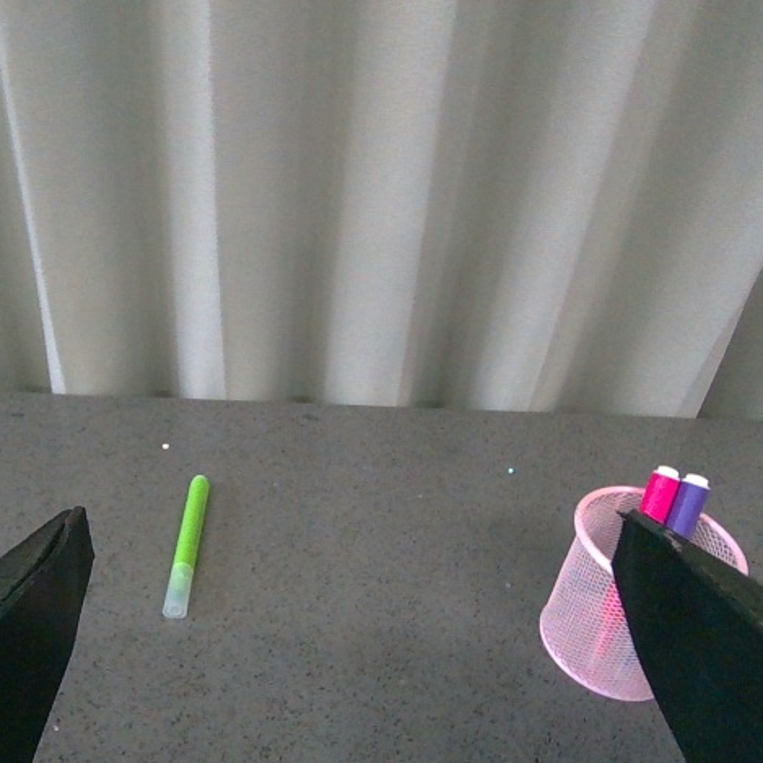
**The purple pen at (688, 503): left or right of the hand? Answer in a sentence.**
I'd say right.

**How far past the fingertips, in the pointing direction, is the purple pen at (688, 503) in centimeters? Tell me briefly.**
The purple pen at (688, 503): 19.3 centimetres.

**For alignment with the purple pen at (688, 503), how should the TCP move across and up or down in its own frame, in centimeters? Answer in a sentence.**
Move the gripper 20.7 centimetres to the right and 15.2 centimetres down.

